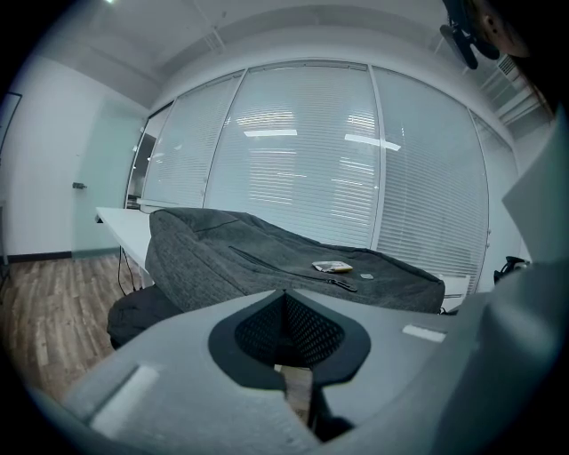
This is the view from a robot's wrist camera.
nearer the camera? point <309, 274> or point <267, 193>
=> Point <309, 274>
Is point <236, 308> in front of point <356, 227>, as seen from the camera? Return a boolean.
=> True
Length of the straight line joining point <279, 203> and point <309, 274>?
=> 623 millimetres
distance camera point <236, 192>
=> 829 millimetres
Range to point <279, 203>?
=> 767 millimetres
dist point <236, 192> to point <356, 227>?
=> 748 millimetres
How far away from the viewer does point <296, 176> sit?
=> 746 millimetres
